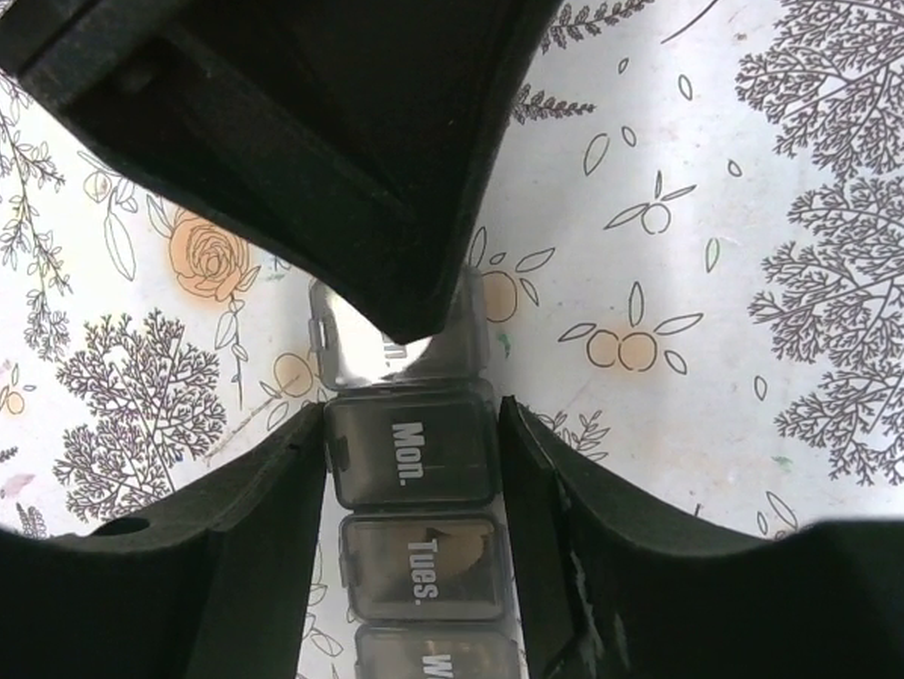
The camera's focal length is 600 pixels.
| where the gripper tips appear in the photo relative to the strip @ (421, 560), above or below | above |
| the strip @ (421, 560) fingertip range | 34 millimeters |
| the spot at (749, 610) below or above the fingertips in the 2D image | below |
